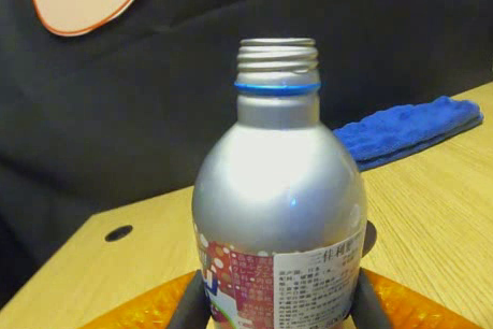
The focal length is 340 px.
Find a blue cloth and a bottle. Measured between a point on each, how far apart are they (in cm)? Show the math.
Blue cloth: at (404, 127), depth ≈ 47.8 cm
Bottle: at (279, 208), depth ≈ 9.6 cm
Offset across the image ≈ 19.5 cm
Depth offset = 47.8 − 9.6 = 38.2 cm
Distance = √(offset across the image² + depth offset²) = √(19.5² + 38.2²) = 42.9 cm
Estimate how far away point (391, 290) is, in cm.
11.9
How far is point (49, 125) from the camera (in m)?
0.579
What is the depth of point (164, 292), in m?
0.122
